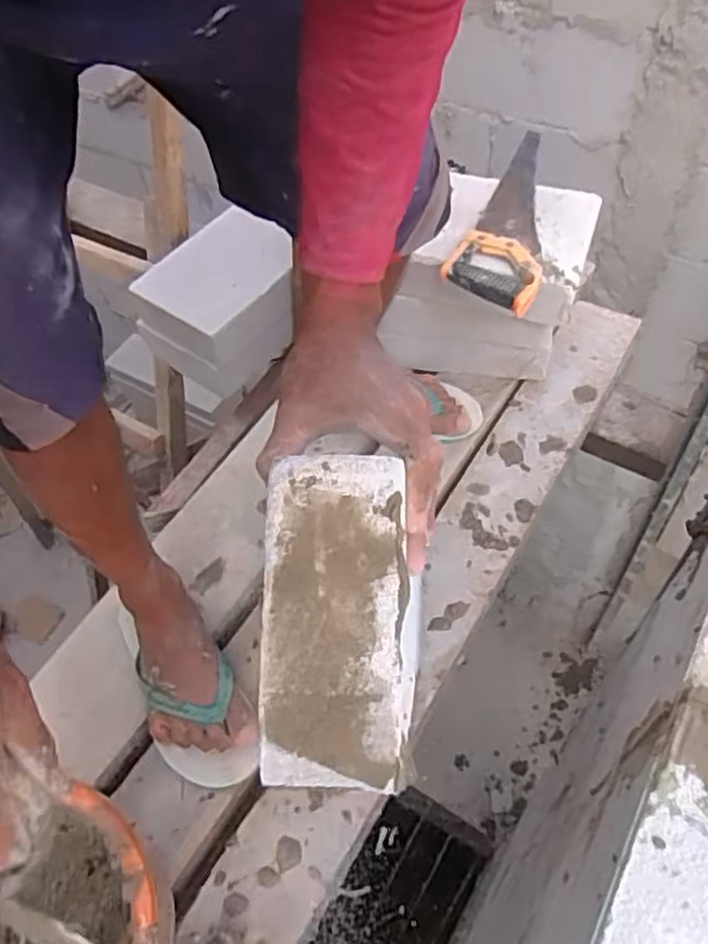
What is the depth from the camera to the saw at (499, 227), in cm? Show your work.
Edges: (538, 133), (446, 280)
Actual size parallel to the image plane ≈ 23.7 cm
Size in pixels = √((538 - 446)² + (280 - 133)²) = 173 px
Focal length ≈ 690 px
Distance from the camera = focal length × actual size / size in pixels = 690 × 23.7 / 173 = 94.5 cm
